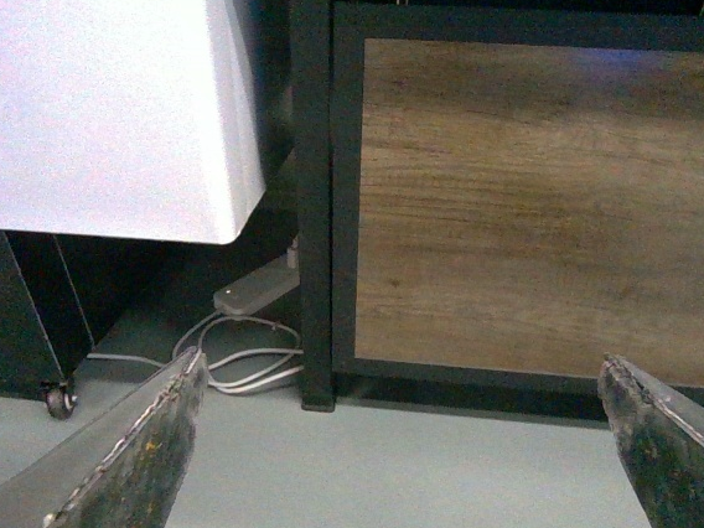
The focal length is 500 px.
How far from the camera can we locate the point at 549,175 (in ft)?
1.610

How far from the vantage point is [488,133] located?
476 mm

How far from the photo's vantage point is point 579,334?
1.946 feet

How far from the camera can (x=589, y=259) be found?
53.8 cm

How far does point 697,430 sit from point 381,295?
0.532m

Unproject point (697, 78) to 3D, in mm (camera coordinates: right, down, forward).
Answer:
(308, -165, 432)

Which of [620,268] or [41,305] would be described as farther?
[41,305]

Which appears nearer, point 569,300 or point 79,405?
point 569,300

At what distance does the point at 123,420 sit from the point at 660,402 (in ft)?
0.283

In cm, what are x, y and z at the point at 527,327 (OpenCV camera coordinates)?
(21.4, 7.8, 59.8)

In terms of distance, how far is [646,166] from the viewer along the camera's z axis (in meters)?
0.476

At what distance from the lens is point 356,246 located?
0.570 metres

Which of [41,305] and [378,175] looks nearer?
[378,175]

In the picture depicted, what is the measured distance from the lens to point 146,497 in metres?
0.078

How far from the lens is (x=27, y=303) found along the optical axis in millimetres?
654

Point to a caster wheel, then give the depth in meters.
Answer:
(52, 398), 0.740 meters

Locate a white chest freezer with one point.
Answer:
[99,84]

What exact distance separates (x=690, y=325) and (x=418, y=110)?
0.409m

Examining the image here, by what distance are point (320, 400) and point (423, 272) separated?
0.290m
